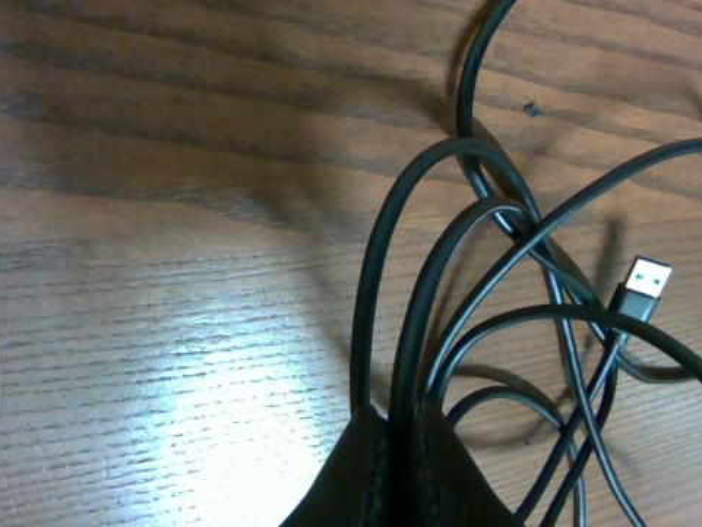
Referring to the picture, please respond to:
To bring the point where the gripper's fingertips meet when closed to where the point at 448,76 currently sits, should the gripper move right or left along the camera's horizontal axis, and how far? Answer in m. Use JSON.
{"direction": "right", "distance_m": 0.021}

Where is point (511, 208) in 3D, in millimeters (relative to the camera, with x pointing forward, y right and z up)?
(147, 51, 17)

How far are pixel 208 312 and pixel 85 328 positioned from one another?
0.029 metres

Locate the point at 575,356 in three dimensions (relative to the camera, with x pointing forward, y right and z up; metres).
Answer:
(0.180, 0.089, -0.037)

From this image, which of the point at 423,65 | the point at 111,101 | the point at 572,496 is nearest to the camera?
the point at 111,101

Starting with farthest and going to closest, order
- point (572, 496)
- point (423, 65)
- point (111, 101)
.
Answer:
point (572, 496), point (423, 65), point (111, 101)

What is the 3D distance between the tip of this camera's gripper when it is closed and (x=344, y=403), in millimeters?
64

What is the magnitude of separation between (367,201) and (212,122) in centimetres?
4.7

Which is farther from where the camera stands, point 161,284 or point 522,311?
point 522,311

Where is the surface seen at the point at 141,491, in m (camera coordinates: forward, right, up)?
(0.142, -0.060, -0.066)

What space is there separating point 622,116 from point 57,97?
0.173 m

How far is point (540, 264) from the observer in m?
0.169

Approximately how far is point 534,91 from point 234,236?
0.105 metres

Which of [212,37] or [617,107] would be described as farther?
[617,107]

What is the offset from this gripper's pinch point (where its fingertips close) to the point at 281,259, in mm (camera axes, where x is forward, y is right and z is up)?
(43, -28, 35)

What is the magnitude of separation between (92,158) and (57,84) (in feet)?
0.056

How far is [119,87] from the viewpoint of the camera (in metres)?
0.115

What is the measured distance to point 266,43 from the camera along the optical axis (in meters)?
0.123

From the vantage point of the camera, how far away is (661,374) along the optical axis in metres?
0.209

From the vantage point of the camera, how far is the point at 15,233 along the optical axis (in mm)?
116

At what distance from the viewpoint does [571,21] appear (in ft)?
0.486

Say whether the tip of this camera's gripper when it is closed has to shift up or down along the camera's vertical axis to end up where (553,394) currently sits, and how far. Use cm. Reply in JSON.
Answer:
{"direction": "down", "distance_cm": 2.0}

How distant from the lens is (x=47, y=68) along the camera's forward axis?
0.110 metres

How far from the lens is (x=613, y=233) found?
0.177 meters

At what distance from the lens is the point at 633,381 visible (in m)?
0.204

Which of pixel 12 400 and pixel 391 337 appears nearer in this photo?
pixel 12 400

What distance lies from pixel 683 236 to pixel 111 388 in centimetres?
22.0
